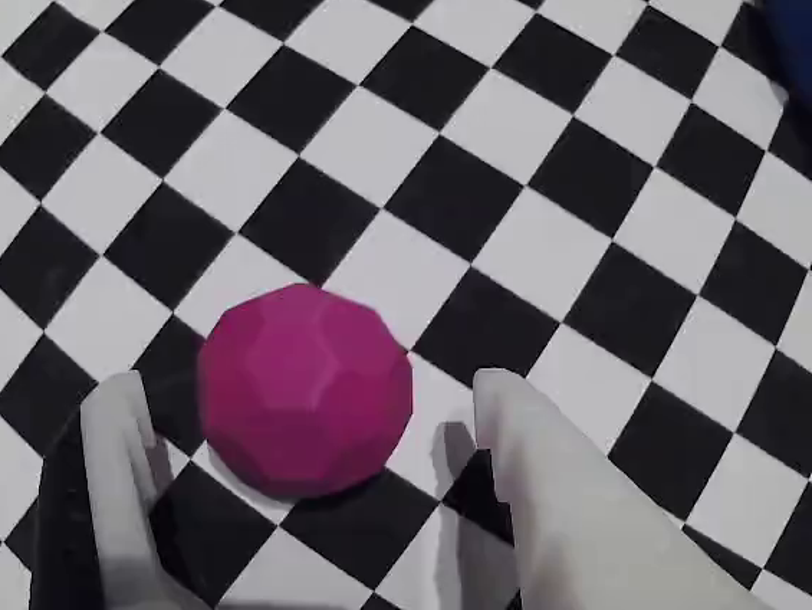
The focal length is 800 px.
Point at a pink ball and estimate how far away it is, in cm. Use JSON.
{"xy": [305, 379], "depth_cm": 10.7}
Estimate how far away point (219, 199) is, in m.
0.151
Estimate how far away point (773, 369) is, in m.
0.140
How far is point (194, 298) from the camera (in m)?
0.144
